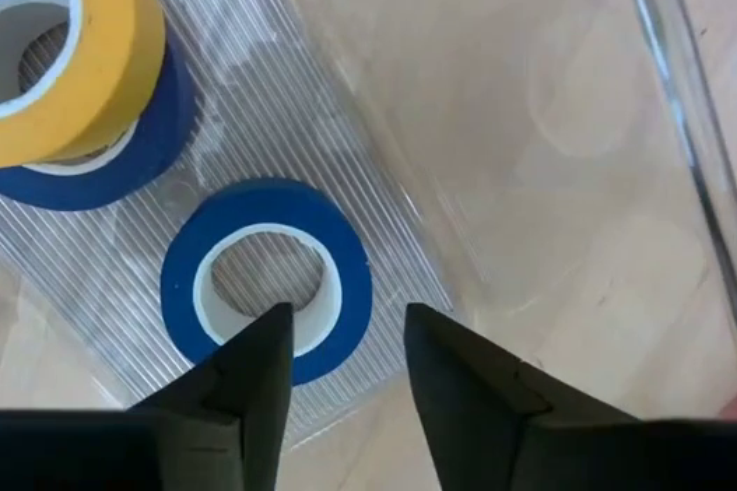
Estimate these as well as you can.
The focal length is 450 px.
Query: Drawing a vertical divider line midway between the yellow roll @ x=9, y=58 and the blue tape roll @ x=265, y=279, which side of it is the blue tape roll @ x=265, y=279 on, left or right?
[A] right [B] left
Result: [A]
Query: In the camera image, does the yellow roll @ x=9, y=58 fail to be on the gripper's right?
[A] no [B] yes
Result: [B]
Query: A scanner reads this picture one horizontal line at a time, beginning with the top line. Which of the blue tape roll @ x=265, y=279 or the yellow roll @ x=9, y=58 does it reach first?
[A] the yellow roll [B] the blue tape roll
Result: [A]
